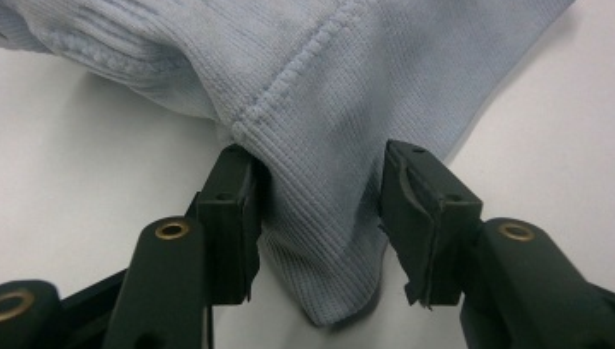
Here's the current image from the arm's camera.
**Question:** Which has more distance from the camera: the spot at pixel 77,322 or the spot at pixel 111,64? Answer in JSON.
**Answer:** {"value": "spot at pixel 111,64"}

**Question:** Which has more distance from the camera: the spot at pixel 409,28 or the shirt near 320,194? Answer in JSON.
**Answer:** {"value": "spot at pixel 409,28"}

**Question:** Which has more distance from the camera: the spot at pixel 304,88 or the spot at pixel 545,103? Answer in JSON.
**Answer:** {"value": "spot at pixel 545,103"}

